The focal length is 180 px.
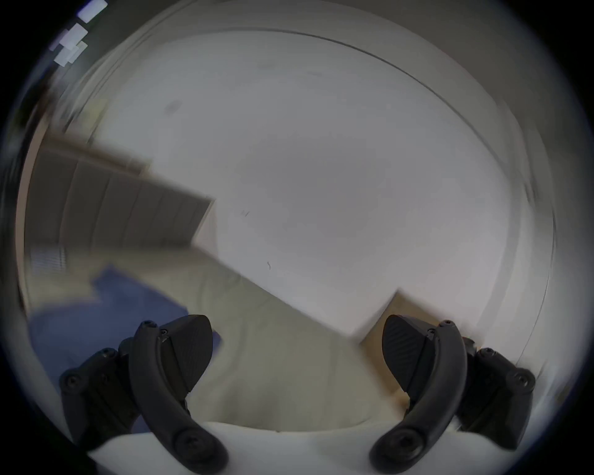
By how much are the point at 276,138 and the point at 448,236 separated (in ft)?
5.44

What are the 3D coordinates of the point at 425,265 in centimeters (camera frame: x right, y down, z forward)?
(104.9, 22.2, 118.3)

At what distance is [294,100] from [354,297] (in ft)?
5.38

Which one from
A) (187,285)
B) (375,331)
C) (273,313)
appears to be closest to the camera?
(187,285)

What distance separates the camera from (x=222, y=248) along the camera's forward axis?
3.895 ft

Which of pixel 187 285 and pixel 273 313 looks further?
pixel 273 313

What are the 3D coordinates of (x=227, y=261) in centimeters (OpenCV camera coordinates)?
(-49.4, 16.3, 118.7)

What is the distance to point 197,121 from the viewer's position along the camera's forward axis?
1.17 m

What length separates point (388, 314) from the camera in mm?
1090

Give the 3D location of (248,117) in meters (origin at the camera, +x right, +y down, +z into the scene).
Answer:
(-0.398, -0.983, 1.180)

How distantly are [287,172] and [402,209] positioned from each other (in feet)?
2.97

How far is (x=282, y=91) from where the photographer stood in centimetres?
118.2

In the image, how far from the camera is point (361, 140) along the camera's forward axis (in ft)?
3.88

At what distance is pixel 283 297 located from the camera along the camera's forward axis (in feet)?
3.90

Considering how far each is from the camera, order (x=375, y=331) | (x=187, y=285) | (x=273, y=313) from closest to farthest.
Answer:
1. (x=187, y=285)
2. (x=273, y=313)
3. (x=375, y=331)

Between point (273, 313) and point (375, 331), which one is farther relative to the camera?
point (375, 331)

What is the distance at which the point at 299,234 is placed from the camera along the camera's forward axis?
3.911 ft

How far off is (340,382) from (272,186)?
1236mm

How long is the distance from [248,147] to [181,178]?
60.7 cm

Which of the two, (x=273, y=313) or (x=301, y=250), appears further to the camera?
(x=301, y=250)

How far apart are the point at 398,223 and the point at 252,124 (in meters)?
1.37

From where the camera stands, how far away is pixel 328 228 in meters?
1.19

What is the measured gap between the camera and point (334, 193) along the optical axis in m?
1.19
